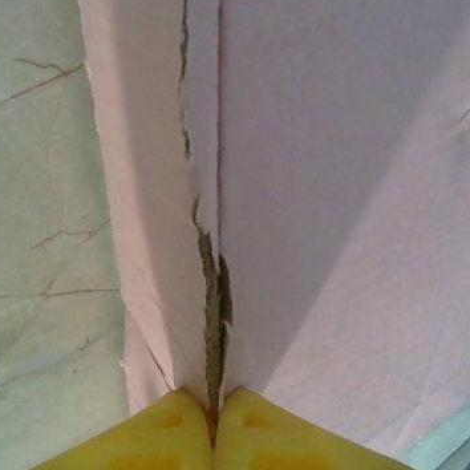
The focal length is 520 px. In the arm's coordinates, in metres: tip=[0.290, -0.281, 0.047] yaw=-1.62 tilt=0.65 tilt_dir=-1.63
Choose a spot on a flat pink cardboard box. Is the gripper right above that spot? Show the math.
Flat pink cardboard box: pixel (389, 146)
Where the gripper would land: (160, 371)
Offset right in the picture ≈ 0.070 m
Offset up in the picture ≈ 0.033 m
Picture right, in the arm's axes = (cos(yaw), sin(yaw)) = (cos(-1.62), sin(-1.62)) = (-0.049, -0.999)
Picture up, in the arm's axes = (-sin(yaw), cos(yaw)) = (0.999, -0.049)
Move = offset right · picture right + offset up · picture up = 0.070 · (-0.049, -0.999) + 0.033 · (0.999, -0.049) = (0.030, -0.072) m
Target = tip + move = (0.290, -0.281) + (0.030, -0.072) = (0.320, -0.353) m
Distance to move = √(0.030² + (-0.072)²) = 0.078 m
Lined up (within 0.02 m)? 0.078 ≥ 0.02, so no
